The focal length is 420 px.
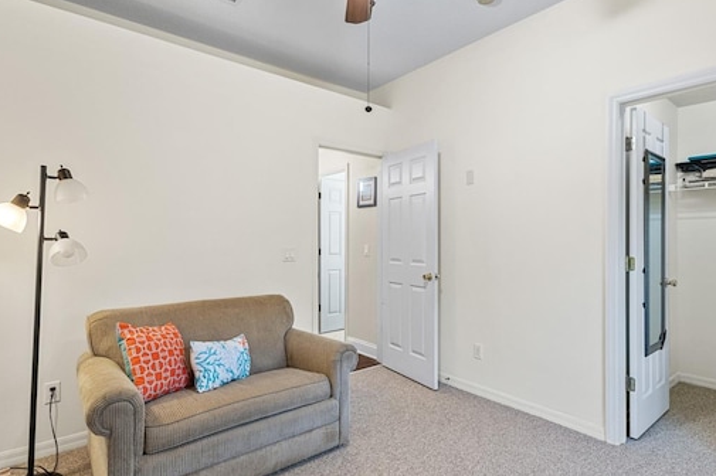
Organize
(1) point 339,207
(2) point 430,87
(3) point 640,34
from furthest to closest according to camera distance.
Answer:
1. (1) point 339,207
2. (2) point 430,87
3. (3) point 640,34

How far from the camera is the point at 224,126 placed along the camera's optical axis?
3.10 metres

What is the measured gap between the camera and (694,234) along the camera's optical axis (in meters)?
3.55

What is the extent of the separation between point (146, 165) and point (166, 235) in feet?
1.56

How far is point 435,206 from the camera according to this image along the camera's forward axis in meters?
3.47

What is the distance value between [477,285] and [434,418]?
1.07 metres

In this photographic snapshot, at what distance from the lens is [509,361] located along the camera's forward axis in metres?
3.06

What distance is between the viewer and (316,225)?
3.56m

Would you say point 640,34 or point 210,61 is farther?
point 210,61

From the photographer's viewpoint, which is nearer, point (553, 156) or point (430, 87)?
point (553, 156)

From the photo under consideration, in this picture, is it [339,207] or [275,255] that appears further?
[339,207]

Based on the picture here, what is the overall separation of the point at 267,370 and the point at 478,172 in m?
2.16

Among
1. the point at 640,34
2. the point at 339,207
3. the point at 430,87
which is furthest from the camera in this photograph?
the point at 339,207

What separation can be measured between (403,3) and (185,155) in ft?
5.89

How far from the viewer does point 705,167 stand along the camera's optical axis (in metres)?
3.37

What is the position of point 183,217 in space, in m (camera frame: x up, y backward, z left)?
(0.14, -2.90, 1.20)

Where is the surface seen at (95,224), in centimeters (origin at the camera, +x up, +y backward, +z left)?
(8, -258, 160)

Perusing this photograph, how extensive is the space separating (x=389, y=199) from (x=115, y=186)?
2.24 meters

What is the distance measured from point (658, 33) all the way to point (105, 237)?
11.3ft

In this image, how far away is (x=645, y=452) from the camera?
2.37 meters

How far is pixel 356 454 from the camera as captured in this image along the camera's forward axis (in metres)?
2.38

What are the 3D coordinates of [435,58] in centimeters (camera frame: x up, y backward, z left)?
(155, -365, -68)

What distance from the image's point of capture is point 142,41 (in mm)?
2769
